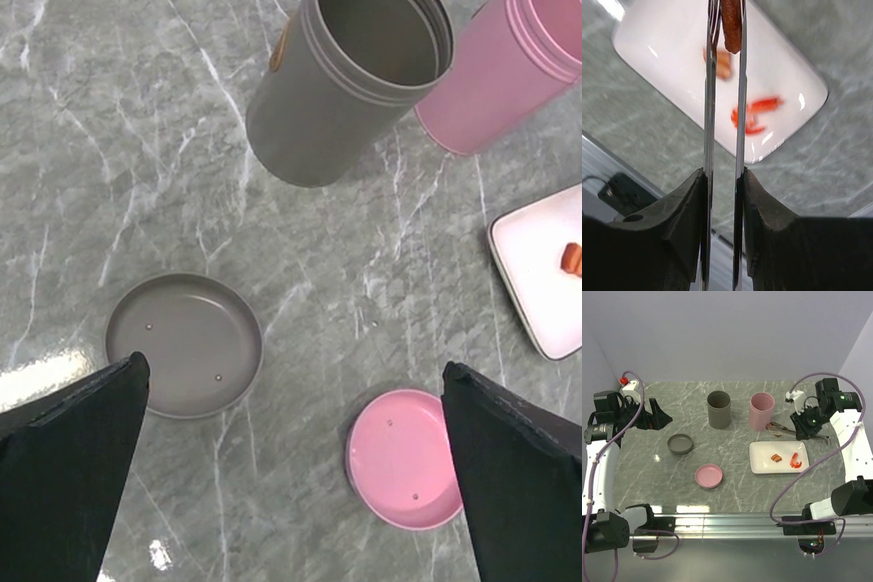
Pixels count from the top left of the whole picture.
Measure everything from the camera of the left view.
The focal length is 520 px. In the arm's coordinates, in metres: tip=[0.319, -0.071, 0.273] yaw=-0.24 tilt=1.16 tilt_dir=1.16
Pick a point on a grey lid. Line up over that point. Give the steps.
Grey lid: pixel (186, 344)
Where the gripper would land: (176, 410)
Offset right in the picture ≈ 0.002 m
Offset up in the picture ≈ 0.049 m
Picture right, in the arm's axes = (cos(yaw), sin(yaw)) = (cos(-0.24), sin(-0.24)) = (0.971, -0.238)
Picture up, in the arm's axes = (-sin(yaw), cos(yaw)) = (0.238, 0.971)
Move = offset right × picture right + offset up × picture up = 0.002 × (0.971, -0.238) + 0.049 × (0.238, 0.971) = (0.014, 0.047) m
New position = tip + move = (0.319, -0.071) + (0.014, 0.047) = (0.333, -0.024) m
Length of the move = √(0.014² + 0.047²) = 0.049 m
Lined up to begin with (within 0.02 m)? 0.049 ≥ 0.02, so no
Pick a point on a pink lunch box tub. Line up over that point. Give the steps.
Pink lunch box tub: pixel (520, 64)
Where the gripper would land: (176, 410)
Offset right in the picture ≈ 0.236 m
Offset up in the picture ≈ 0.280 m
Picture right, in the arm's axes = (cos(yaw), sin(yaw)) = (cos(-0.24), sin(-0.24)) = (0.971, -0.238)
Picture up, in the arm's axes = (-sin(yaw), cos(yaw)) = (0.238, 0.971)
Move = offset right × picture right + offset up × picture up = 0.236 × (0.971, -0.238) + 0.280 × (0.238, 0.971) = (0.296, 0.216) m
New position = tip + move = (0.319, -0.071) + (0.296, 0.216) = (0.615, 0.145) m
Length of the move = √(0.296² + 0.216²) = 0.366 m
Lined up to begin with (within 0.02 m)? 0.366 ≥ 0.02, so no
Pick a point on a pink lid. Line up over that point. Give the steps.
Pink lid: pixel (409, 438)
Where the gripper would land: (176, 410)
Offset right in the picture ≈ 0.197 m
Offset up in the picture ≈ -0.019 m
Picture right, in the arm's axes = (cos(yaw), sin(yaw)) = (cos(-0.24), sin(-0.24)) = (0.971, -0.238)
Picture up, in the arm's axes = (-sin(yaw), cos(yaw)) = (0.238, 0.971)
Move = offset right × picture right + offset up × picture up = 0.197 × (0.971, -0.238) + (-0.019) × (0.238, 0.971) = (0.187, -0.065) m
New position = tip + move = (0.319, -0.071) + (0.187, -0.065) = (0.506, -0.136) m
Length of the move = √(0.187² + (-0.065)²) = 0.198 m
Lined up to begin with (within 0.02 m)? 0.198 ≥ 0.02, so no
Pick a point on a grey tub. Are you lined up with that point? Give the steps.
Grey tub: pixel (349, 83)
Where the gripper would land: (176, 410)
Offset right in the picture ≈ 0.072 m
Offset up in the picture ≈ 0.199 m
Picture right, in the arm's axes = (cos(yaw), sin(yaw)) = (cos(-0.24), sin(-0.24)) = (0.971, -0.238)
Picture up, in the arm's axes = (-sin(yaw), cos(yaw)) = (0.238, 0.971)
Move = offset right × picture right + offset up × picture up = 0.072 × (0.971, -0.238) + 0.199 × (0.238, 0.971) = (0.117, 0.176) m
New position = tip + move = (0.319, -0.071) + (0.117, 0.176) = (0.436, 0.105) m
Length of the move = √(0.117² + 0.176²) = 0.211 m
Lined up (within 0.02 m)? 0.211 ≥ 0.02, so no
